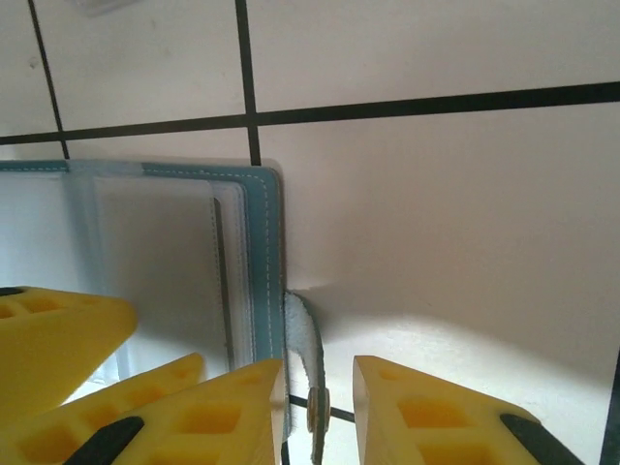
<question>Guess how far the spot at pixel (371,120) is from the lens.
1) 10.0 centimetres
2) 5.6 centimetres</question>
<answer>1) 10.0 centimetres</answer>
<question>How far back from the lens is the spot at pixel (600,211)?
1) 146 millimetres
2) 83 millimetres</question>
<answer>2) 83 millimetres</answer>
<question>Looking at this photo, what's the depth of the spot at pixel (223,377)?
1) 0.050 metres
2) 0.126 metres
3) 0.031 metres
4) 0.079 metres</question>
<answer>4) 0.079 metres</answer>
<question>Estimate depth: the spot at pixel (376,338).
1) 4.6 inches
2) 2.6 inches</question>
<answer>1) 4.6 inches</answer>
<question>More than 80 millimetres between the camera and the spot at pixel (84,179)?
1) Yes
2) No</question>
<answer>1) Yes</answer>
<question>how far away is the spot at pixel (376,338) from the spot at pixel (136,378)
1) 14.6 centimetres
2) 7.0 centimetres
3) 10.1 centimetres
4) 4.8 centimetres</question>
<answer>2) 7.0 centimetres</answer>
